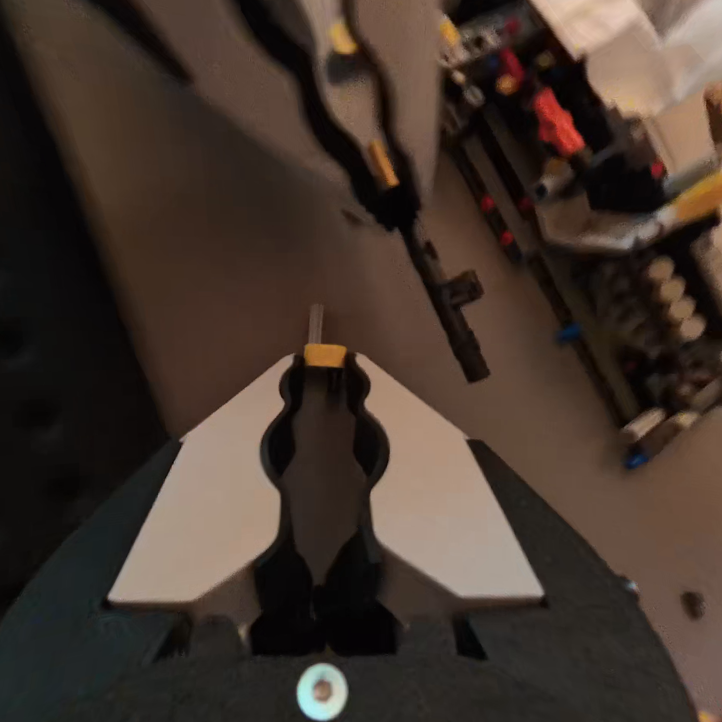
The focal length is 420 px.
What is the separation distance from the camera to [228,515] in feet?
0.24

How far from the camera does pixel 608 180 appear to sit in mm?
176

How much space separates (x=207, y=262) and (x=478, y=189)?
11.4 cm

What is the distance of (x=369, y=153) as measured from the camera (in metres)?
0.14

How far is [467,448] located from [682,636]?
18.8 centimetres

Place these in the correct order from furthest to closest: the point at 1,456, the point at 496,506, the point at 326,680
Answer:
the point at 1,456 → the point at 496,506 → the point at 326,680

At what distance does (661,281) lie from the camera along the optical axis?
165mm

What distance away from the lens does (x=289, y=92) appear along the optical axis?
0.11 metres

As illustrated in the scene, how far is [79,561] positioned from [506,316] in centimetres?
17.2

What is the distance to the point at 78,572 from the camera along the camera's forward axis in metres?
0.06

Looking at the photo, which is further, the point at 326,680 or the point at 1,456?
the point at 1,456

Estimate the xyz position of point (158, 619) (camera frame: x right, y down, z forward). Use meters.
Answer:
(-0.030, 0.038, 0.055)

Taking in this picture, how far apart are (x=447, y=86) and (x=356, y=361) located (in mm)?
111

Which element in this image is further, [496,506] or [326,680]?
[496,506]

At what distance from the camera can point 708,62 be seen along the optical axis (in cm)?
16.8

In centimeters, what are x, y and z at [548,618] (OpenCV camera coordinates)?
(2.7, 3.8, 6.0)

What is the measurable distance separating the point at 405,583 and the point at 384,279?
126 mm

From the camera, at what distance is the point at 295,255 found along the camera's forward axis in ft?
0.53

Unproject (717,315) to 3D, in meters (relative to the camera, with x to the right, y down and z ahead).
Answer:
(0.129, -0.015, 0.167)

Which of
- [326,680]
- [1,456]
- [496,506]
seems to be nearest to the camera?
[326,680]

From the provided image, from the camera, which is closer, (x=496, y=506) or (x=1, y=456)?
(x=496, y=506)

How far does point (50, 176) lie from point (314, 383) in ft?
0.34

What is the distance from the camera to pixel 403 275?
17.4 centimetres
